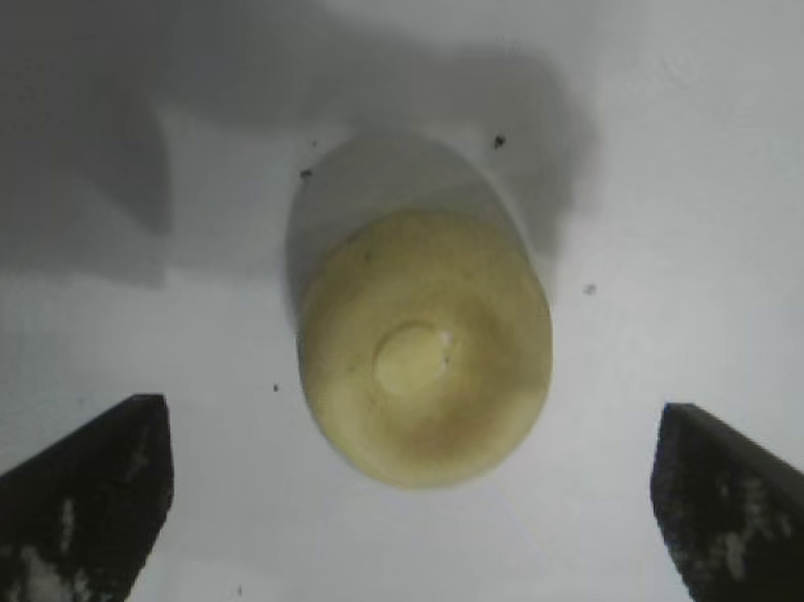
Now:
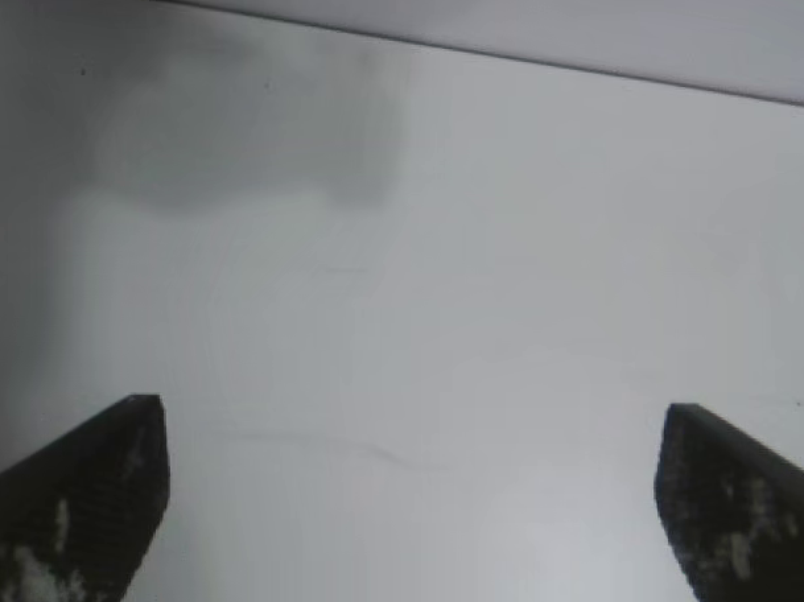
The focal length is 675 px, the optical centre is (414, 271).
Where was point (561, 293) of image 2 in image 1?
out of view
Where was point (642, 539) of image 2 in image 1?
out of view
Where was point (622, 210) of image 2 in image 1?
out of view
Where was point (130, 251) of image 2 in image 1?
out of view
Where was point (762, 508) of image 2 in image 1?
on the gripper
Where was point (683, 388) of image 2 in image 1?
out of view
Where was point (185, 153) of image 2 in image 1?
out of view
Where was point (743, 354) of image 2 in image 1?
out of view
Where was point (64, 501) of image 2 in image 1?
on the gripper
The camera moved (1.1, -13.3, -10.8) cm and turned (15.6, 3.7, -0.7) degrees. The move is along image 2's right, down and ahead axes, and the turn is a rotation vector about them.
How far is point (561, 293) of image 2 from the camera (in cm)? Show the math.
Same point in image 1: out of view, so can't triangulate
Depth by eye ≈ 28.0 cm
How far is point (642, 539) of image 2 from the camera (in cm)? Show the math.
Same point in image 1: out of view, so can't triangulate
Depth by eye ≈ 27.5 cm
